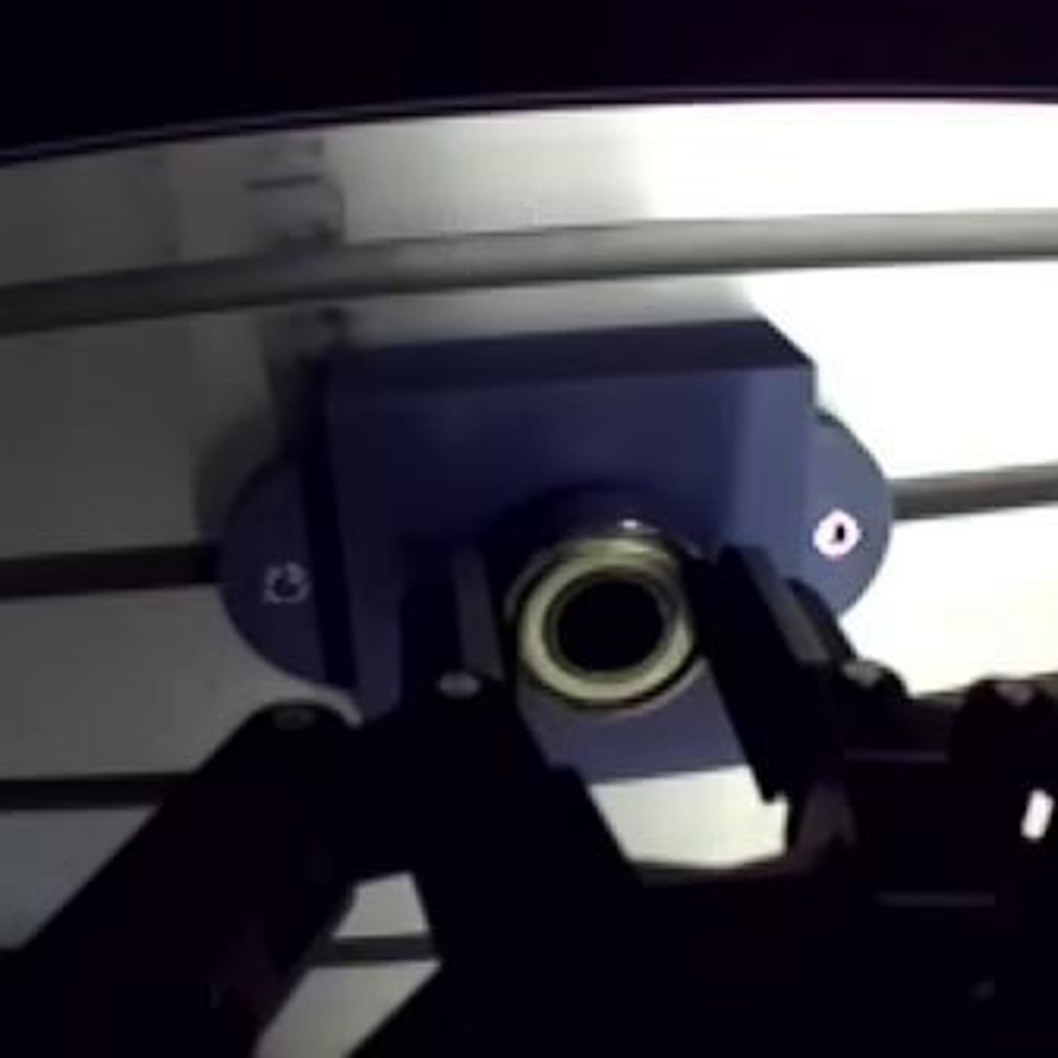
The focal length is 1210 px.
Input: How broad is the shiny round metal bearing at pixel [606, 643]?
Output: 2.6 cm
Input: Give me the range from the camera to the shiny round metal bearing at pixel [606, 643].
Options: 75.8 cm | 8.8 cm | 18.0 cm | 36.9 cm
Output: 18.0 cm
